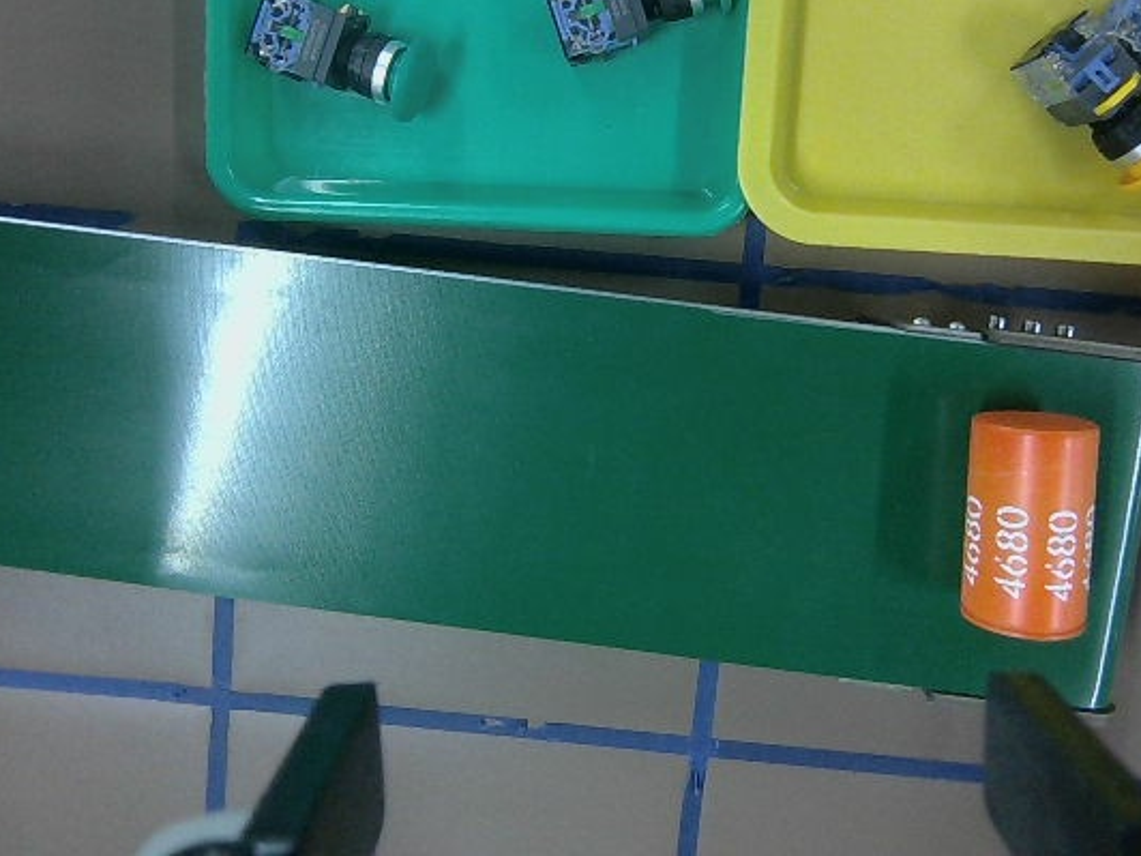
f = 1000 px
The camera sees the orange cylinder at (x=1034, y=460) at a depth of 0.384 m.
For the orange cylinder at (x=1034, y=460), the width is 0.048 m.
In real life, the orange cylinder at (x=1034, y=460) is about 0.089 m long.
